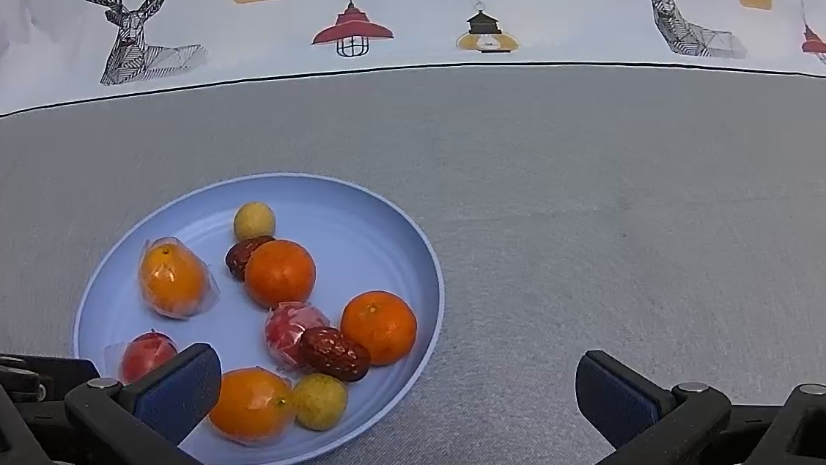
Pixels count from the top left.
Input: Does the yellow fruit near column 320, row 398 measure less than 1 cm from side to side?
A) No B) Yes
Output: A
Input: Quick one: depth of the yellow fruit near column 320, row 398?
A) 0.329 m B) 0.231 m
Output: B
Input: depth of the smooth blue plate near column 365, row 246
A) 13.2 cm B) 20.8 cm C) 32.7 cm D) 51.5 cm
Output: C
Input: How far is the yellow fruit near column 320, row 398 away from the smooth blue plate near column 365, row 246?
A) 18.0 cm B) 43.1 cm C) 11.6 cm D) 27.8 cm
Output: C
